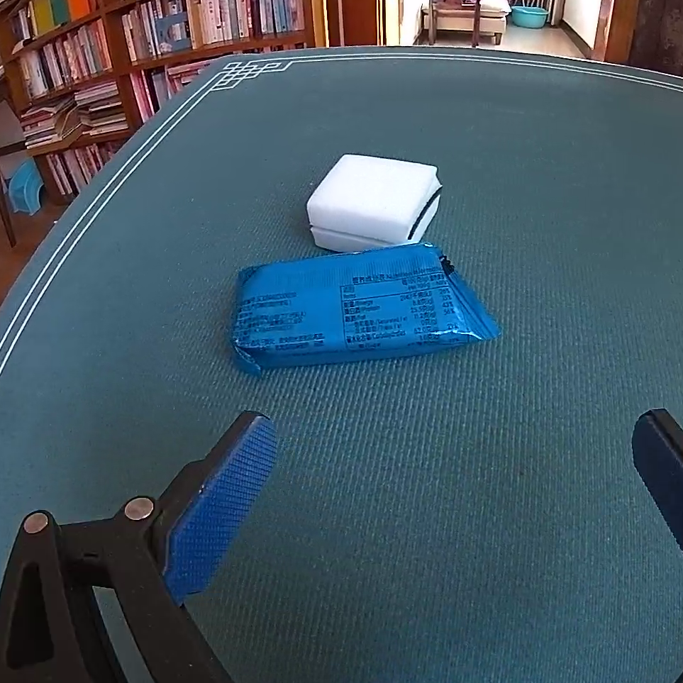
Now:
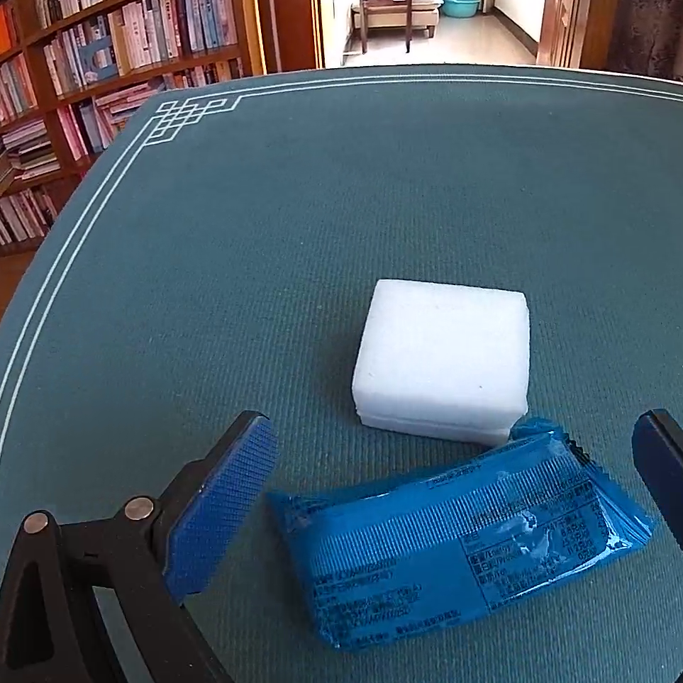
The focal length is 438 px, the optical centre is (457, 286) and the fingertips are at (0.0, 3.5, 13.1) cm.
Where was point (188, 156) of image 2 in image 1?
[242, 105]
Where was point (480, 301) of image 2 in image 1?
[403, 168]
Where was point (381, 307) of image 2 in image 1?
[337, 169]
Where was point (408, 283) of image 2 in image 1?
[360, 158]
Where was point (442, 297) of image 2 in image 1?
[379, 165]
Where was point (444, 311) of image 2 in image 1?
[377, 171]
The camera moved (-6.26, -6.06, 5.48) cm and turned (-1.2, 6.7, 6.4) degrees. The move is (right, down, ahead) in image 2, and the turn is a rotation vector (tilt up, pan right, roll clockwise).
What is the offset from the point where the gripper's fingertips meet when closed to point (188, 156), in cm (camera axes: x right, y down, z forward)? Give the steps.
Same point in image 1: (242, 105)
Lens distortion: too large to triangulate
Estimated depth ≈ 24.4 cm
Right of the camera ≈ -18.1 cm
Down from the camera ≈ -8.8 cm
From the fingertips = (right, down, depth) - fingertips = (-18.1, -8.8, 24.4) - (0.0, 3.5, 13.1) = (-18.1, -12.3, 11.3) cm
Is that point where the fingertips would close? no
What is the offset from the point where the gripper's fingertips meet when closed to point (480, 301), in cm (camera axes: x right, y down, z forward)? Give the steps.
Same point in image 1: (403, 168)
Lens distortion: small
Without the rotation = (403, 168) rotated by (1.2, -6.7, -6.4) degrees = (336, 165)
Parallax in x = 336 - 480 = -144 px
Pixels from centre = 336 - 457 = -121 px
Depth = (focal length * move right - pixels from centre * move ahead) / parallax = (438 * (-6.26) - (-121) * 5.48) / (-144) = (-2741.88 - (-663.08)) / (-144) = -2078.8 / (-144) = 14.4 cm
Right of the camera = (x - centre x) * depth / focal length = (480 - 457) * 14.4 / 438 = 0.8 cm
Down from the camera = (y - centre y) * depth / focal length = (301 - 286) * 14.4 / 438 = 0.5 cm
From the fingertips = (right, down, depth) - fingertips = (0.8, 0.5, 14.4) - (0.0, 3.5, 13.1) = (0.8, -3.0, 1.3) cm
Is that point where the fingertips would close? no
